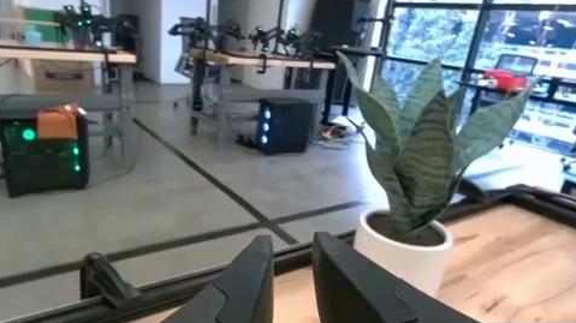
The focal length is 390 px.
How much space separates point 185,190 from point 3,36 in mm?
1564

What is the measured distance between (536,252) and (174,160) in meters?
3.016

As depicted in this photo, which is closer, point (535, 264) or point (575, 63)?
point (535, 264)

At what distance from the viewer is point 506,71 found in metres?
4.441

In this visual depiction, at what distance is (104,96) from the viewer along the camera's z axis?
2.678m

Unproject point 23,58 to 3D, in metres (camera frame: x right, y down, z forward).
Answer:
(-1.595, -0.625, 2.239)

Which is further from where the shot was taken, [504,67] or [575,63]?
[504,67]

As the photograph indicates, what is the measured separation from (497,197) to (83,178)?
2492 millimetres

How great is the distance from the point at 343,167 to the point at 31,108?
2511 millimetres

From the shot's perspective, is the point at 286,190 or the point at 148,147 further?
the point at 148,147

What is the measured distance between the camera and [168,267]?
182.7 centimetres

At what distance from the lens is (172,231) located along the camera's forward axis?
7.090 feet

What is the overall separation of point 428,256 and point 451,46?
4.949m

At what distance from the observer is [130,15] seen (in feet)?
17.409

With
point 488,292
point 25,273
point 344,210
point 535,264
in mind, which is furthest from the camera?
point 344,210

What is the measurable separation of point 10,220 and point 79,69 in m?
1.474

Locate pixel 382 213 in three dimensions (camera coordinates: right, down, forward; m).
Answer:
(0.100, 0.056, 0.424)

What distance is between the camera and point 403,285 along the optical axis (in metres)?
0.074

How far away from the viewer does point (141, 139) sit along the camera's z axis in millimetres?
3656

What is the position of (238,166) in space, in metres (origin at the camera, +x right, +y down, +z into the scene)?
(-0.429, 0.044, 3.320)

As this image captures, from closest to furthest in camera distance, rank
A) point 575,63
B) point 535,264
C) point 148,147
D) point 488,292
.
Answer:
1. point 488,292
2. point 535,264
3. point 148,147
4. point 575,63

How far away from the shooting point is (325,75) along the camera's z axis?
4107mm

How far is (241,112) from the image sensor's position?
4004 millimetres
